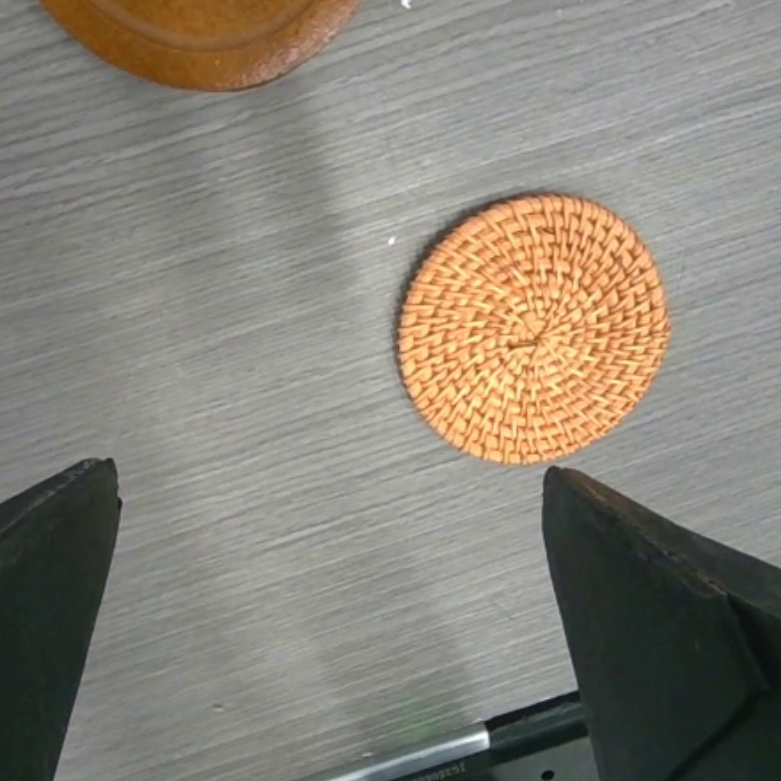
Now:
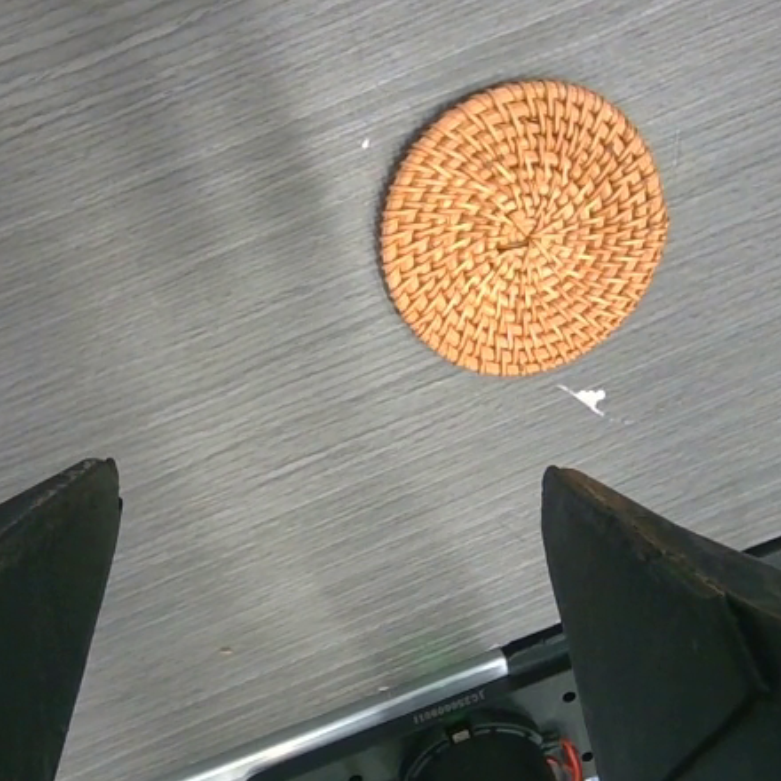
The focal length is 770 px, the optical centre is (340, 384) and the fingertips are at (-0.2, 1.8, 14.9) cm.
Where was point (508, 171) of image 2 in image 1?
[523, 275]
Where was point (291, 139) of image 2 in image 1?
[322, 232]
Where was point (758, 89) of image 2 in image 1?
[759, 215]
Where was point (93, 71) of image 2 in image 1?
[144, 159]
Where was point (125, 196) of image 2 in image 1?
[162, 273]
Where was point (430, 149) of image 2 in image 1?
[451, 251]
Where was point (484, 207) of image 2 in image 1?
[498, 307]
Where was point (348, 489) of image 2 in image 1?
[349, 559]
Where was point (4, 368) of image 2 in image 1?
[31, 424]
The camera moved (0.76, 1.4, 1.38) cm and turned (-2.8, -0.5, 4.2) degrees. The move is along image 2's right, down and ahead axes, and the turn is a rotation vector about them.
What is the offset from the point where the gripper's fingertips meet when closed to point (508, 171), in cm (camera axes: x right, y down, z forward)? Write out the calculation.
Same point in image 1: (523, 275)
Lens distortion: small
Corrected for the turn = (523, 275) rotated by (2.8, 0.5, -4.2) degrees = (522, 223)
Shift in y = 223 - 171 = 52 px
Pixels from centre = 223 - 384 = -161 px
Depth = (focal length * move down - pixels from centre * move ahead) / shift = (770 * 1.4 - (-161) * 1.38) / 52 = (1078 - (-222.18)) / 52 = 1300.18 / 52 = 25.0 cm
Right of the camera = (x - centre x) * depth / focal length = (508 - 340) * 25.0 / 770 = 5.5 cm
Down from the camera = (y - centre y) * depth / focal length = (171 - 384) * 25.0 / 770 = -6.9 cm
From the fingertips = (right, down, depth) - fingertips = (5.5, -6.9, 25.0) - (-0.2, 1.8, 14.9) = (5.7, -8.7, 10.1) cm
Between the fingers? no
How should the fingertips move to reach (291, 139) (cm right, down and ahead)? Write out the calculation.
Same point in image 1: (322, 232)
Lens distortion: small
Corrected for the turn = (322, 232) rotated by (2.8, 0.5, -4.2) degrees = (316, 194)
Shift in y = 194 - 139 = 55 px
Pixels from centre = 194 - 384 = -190 px
Depth = (focal length * move down - pixels from centre * move ahead) / shift = (770 * 1.4 - (-190) * 1.38) / 55 = (1078 - (-262.2)) / 55 = 1340.2 / 55 = 24.4 cm
Right of the camera = (x - centre x) * depth / focal length = (291 - 340) * 24.4 / 770 = -1.6 cm
Down from the camera = (y - centre y) * depth / focal length = (139 - 384) * 24.4 / 770 = -7.8 cm
From the fingertips = (right, down, depth) - fingertips = (-1.6, -7.8, 24.4) - (-0.2, 1.8, 14.9) = (-1.4, -9.6, 9.5) cm
Between the fingers? no
